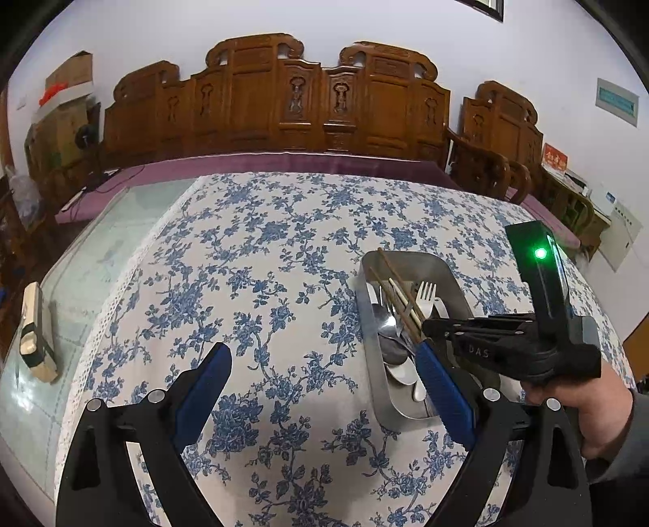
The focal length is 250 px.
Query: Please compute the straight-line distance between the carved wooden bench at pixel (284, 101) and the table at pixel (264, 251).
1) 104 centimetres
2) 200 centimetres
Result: 1
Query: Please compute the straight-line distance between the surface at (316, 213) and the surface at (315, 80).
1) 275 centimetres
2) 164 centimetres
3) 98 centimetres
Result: 3
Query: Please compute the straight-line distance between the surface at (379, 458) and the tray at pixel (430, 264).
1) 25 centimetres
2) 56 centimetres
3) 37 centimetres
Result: 1
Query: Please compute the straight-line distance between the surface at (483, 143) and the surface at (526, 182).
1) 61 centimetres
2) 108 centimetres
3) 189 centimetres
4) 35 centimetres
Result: 1
